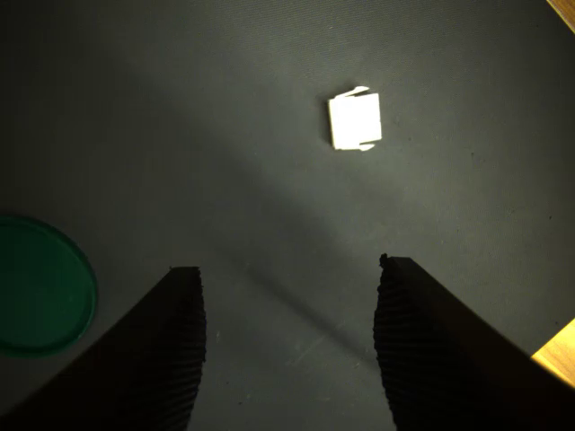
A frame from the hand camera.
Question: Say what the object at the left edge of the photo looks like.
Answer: It is a round green object with a raised rim, like a shallow dish or lid.

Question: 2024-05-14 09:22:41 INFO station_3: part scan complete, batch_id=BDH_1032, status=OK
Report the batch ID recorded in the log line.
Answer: BDH_1032

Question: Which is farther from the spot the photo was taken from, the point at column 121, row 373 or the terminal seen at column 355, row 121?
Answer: Farther: the terminal seen at column 355, row 121

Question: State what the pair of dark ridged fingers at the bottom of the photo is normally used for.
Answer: They are normally used for gripping and picking up objects.

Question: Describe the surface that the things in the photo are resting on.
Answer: They are resting on a dark grey, matte surface with a few small specks and scuffs.

